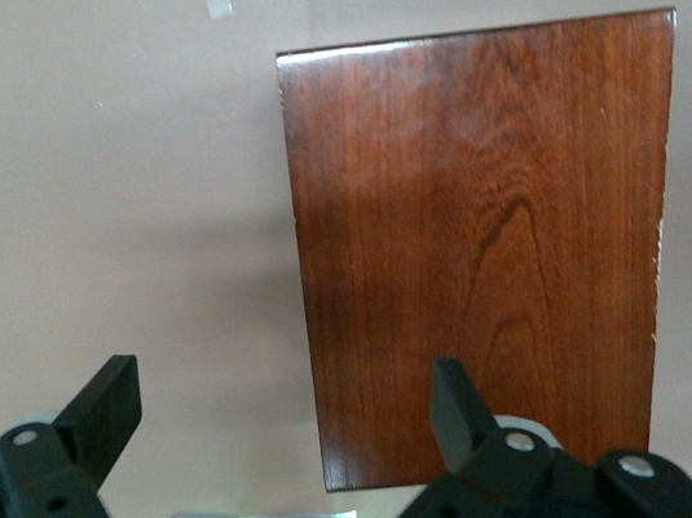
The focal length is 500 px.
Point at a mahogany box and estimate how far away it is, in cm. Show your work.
Position in the image: (485, 239)
Edges: (300, 274), (658, 232)
Size in pixels = √((658 − 300)² + (274 − 232)²) = 360 px
True size ≈ 25.5 cm
Distance = focal length × true size ÷ size in pixels = 500 × 25.5 ÷ 360 = 35.4 cm
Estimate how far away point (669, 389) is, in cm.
60.5
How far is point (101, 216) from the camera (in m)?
0.568
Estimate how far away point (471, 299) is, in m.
0.364
